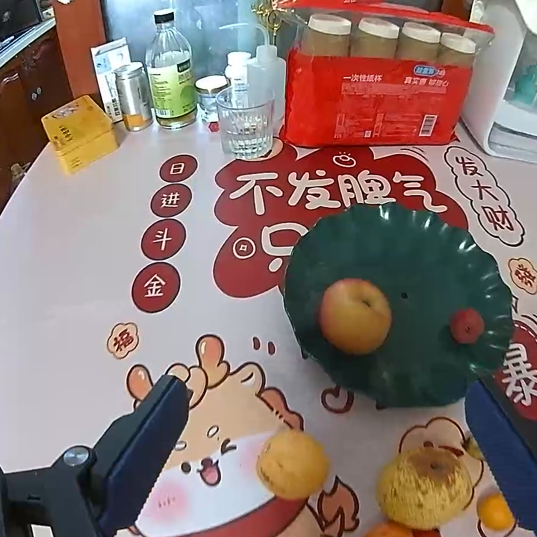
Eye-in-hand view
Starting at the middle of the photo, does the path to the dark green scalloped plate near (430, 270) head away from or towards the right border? towards
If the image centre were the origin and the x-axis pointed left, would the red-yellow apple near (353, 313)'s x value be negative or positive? negative
